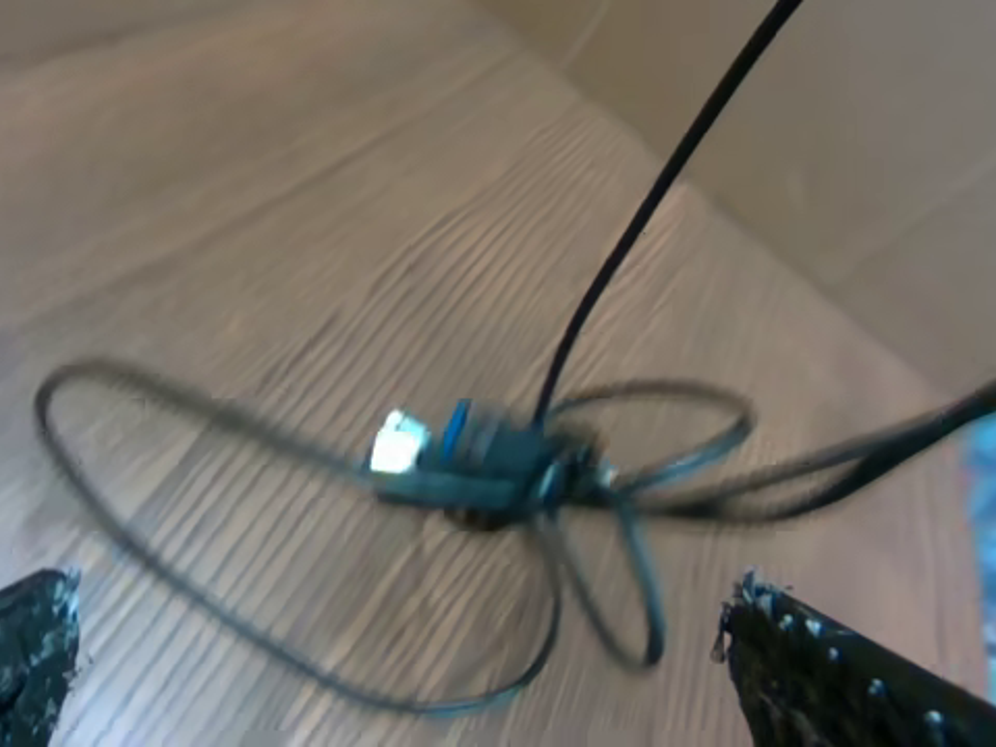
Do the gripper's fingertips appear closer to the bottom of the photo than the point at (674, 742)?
no

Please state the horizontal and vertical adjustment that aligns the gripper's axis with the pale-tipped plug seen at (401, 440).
left 0.6 cm and down 13.2 cm

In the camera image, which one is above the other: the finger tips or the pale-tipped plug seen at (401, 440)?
the pale-tipped plug seen at (401, 440)

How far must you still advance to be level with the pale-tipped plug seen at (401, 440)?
25.9 cm

